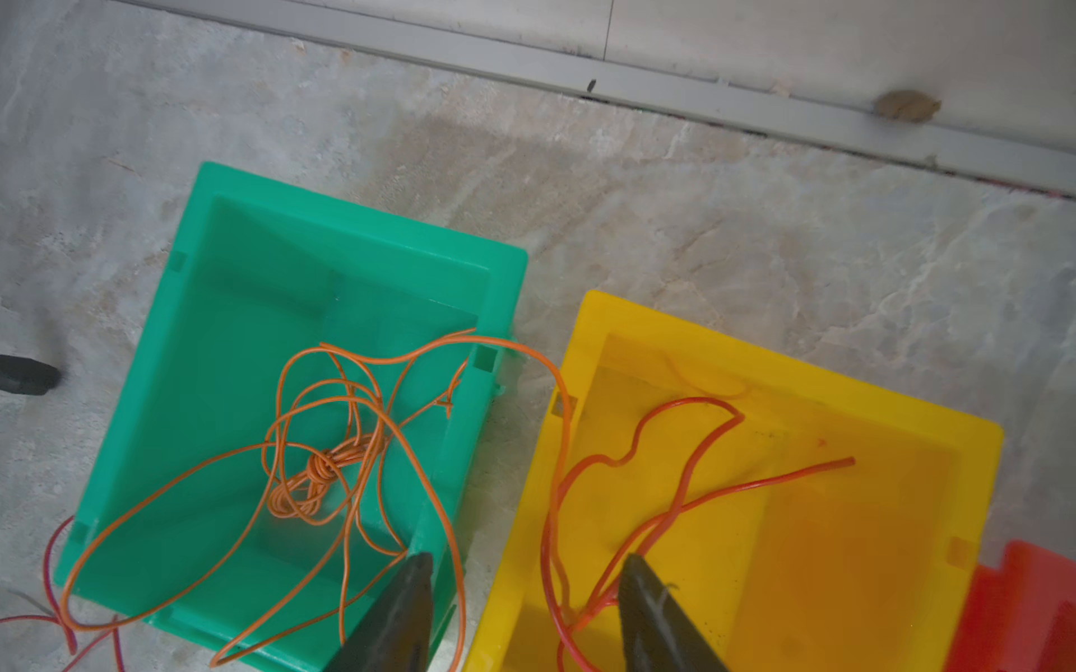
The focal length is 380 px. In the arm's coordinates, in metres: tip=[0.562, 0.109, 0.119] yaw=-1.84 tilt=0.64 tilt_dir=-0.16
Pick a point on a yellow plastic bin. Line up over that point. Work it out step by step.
Yellow plastic bin: pixel (820, 570)
Going straight down, the gripper lands at: (527, 551)
Offset right in the picture ≈ 0.102 m
Offset up in the picture ≈ -0.012 m
Picture right, in the arm's axes = (cos(yaw), sin(yaw)) = (cos(-1.84), sin(-1.84)) = (-0.266, -0.964)
Picture up, in the arm's axes = (-sin(yaw), cos(yaw)) = (0.964, -0.266)
Move = offset right × picture right + offset up × picture up = 0.102 × (-0.266, -0.964) + (-0.012) × (0.964, -0.266) = (-0.039, -0.095) m
Target = tip + move = (0.562, 0.109) + (-0.039, -0.095) = (0.523, 0.014) m
Distance to move = √((-0.039)² + (-0.095)²) = 0.103 m
Lined up before the move (within 0.02 m)? 0.103 ≥ 0.02, so no
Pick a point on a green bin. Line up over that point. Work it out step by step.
Green bin: pixel (293, 269)
Going straight down, the gripper lands at: (527, 551)
Offset right in the picture ≈ -0.114 m
Offset up in the picture ≈ 0.099 m
Picture right, in the arm's axes = (cos(yaw), sin(yaw)) = (cos(-1.84), sin(-1.84)) = (-0.266, -0.964)
Picture up, in the arm's axes = (-sin(yaw), cos(yaw)) = (0.964, -0.266)
Move = offset right × picture right + offset up × picture up = -0.114 × (-0.266, -0.964) + 0.099 × (0.964, -0.266) = (0.126, 0.084) m
Target = tip + move = (0.562, 0.109) + (0.126, 0.084) = (0.688, 0.193) m
Distance to move = √(0.126² + 0.084²) = 0.151 m
Lined up before the move (within 0.02 m)? 0.151 ≥ 0.02, so no
